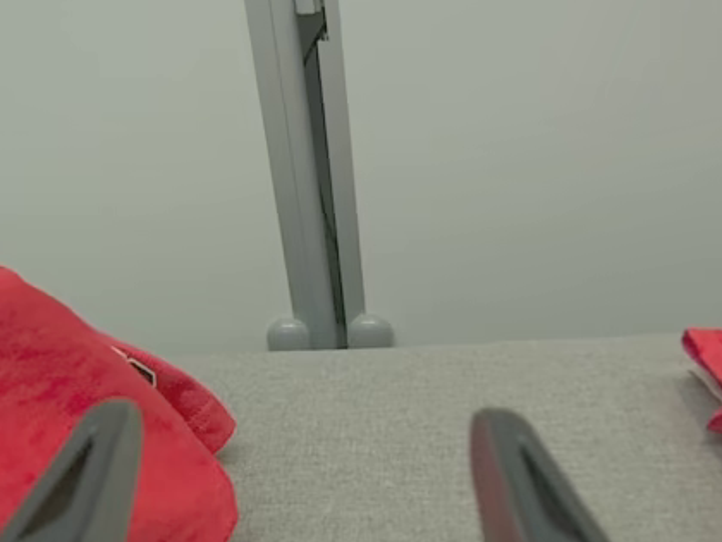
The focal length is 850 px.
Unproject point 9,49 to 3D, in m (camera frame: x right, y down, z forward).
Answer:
(-0.270, -0.169, 0.650)

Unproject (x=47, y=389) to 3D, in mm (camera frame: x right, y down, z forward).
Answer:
(-91, 34, 235)

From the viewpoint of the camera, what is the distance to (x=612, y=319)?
69.7cm

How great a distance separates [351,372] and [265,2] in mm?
336

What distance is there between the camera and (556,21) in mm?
613

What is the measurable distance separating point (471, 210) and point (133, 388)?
456 millimetres

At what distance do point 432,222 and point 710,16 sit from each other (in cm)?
23.7

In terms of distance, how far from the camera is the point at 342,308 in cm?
72.9

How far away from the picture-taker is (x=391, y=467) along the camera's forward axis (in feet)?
1.038

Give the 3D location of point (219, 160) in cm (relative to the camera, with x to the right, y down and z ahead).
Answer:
(-11.3, -8.6, 67.2)

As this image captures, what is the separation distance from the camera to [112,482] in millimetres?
88

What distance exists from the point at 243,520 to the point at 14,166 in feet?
1.631

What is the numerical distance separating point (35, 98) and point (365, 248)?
286 millimetres

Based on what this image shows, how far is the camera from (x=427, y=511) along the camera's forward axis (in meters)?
0.288

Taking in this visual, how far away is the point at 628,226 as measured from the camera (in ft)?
2.179

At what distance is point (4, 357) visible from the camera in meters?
0.229

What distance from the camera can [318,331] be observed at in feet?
2.400
